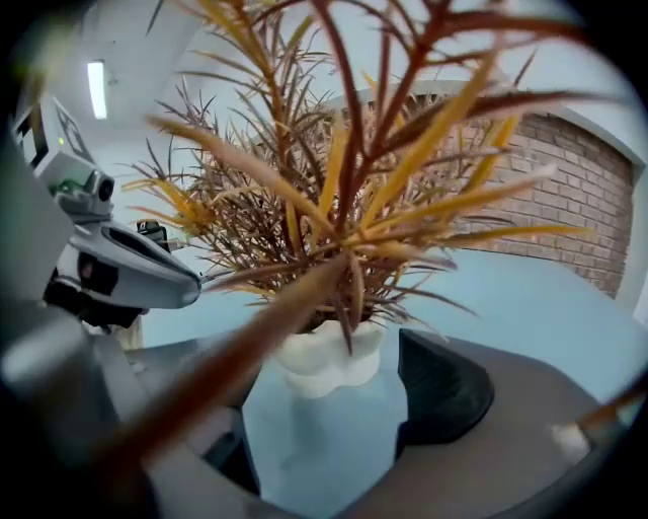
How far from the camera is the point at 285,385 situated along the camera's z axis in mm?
117
